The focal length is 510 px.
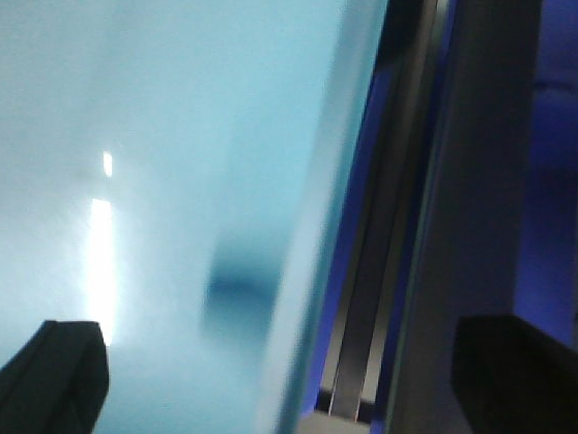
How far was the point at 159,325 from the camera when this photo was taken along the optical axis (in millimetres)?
214

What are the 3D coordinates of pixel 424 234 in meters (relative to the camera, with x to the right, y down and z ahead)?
(0.058, 0.008, 0.221)

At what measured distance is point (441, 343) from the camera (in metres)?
0.207

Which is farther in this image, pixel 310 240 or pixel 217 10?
pixel 217 10

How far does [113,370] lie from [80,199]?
0.241ft

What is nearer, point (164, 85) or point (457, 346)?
point (457, 346)

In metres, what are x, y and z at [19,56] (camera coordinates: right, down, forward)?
(-0.119, -0.071, 0.225)

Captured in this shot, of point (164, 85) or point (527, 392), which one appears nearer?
point (527, 392)

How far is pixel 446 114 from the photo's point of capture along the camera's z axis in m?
0.236

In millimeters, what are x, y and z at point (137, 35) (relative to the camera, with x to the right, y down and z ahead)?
(-69, -83, 234)

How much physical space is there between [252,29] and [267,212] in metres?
0.087

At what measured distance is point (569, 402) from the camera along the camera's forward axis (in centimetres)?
8.1

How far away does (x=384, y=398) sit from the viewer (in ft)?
0.685

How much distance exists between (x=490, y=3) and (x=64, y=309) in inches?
9.49

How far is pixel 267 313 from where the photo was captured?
21.5 centimetres

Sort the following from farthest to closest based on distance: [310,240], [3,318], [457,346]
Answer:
[3,318]
[310,240]
[457,346]

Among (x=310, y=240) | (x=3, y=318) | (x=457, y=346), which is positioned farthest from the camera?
(x=3, y=318)

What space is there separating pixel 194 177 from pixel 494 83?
0.143 metres

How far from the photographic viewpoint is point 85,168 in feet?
0.730

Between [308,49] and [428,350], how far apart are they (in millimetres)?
143

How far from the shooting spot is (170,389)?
0.690 ft

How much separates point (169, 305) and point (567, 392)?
163 mm

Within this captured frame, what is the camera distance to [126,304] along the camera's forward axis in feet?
0.705
